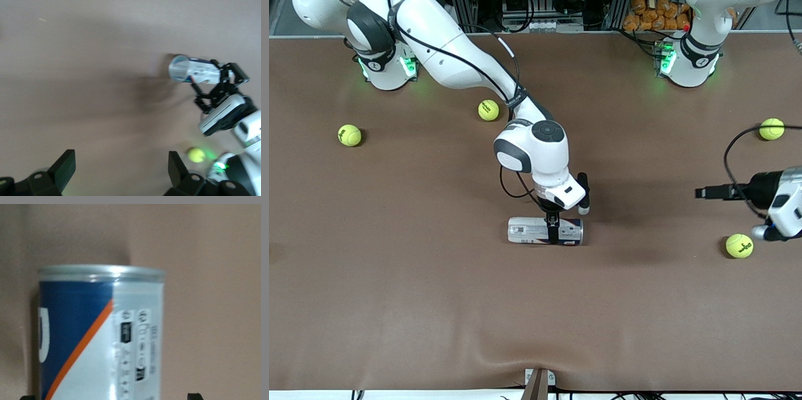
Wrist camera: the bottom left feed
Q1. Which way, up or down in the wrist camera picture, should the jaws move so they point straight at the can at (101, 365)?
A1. Up

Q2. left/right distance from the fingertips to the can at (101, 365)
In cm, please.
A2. Left by 0.3 cm

